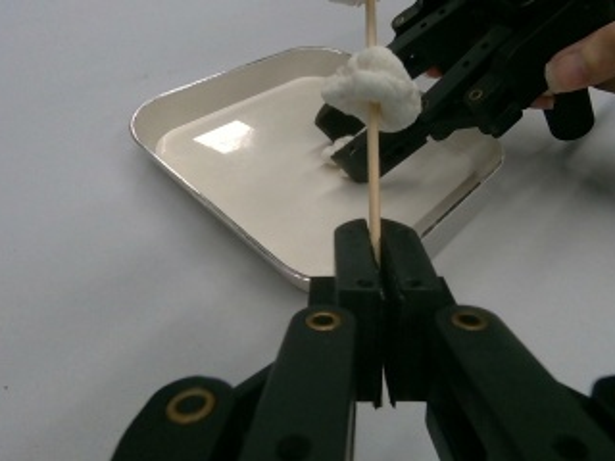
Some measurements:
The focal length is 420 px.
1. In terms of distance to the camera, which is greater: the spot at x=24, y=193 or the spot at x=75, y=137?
The spot at x=75, y=137.
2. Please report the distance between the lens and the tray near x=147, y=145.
0.210 meters.
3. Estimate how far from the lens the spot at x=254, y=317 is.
0.158 meters.
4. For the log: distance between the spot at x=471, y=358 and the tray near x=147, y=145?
0.192 meters.
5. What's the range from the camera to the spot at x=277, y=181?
0.208 meters.
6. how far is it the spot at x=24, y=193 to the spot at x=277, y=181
0.113 meters.
